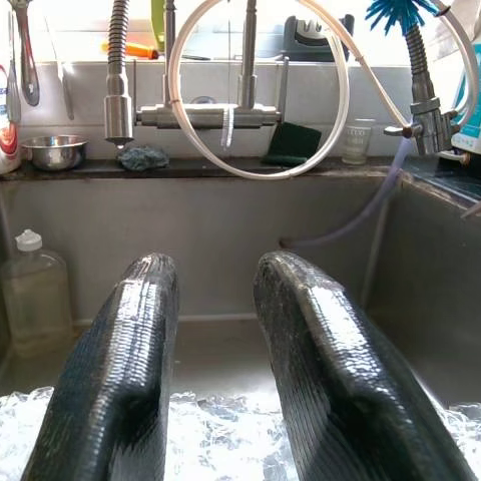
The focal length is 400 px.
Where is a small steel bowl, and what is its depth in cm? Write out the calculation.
Position in the image: (56, 152)
Endpoints: (23, 153), (84, 153)
Size in the image = 84 − 23 = 61 px
Actual size ≈ 8.1 cm
Distance from the camera = focal length × actual size / size in the image = 400 × 8.1 / 61 = 53.1 cm
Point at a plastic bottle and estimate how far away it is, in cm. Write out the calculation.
Position in the image: (33, 278)
Endpoints: (4, 297), (67, 286)
Size in the image = √((67 − 4)² + (297 − 286)²) = 64 px
Actual size ≈ 7.6 cm
Distance from the camera = focal length × actual size / size in the image = 400 × 7.6 / 64 = 47.5 cm
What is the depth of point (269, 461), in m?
0.115
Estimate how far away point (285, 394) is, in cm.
8.2
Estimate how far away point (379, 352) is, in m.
0.060
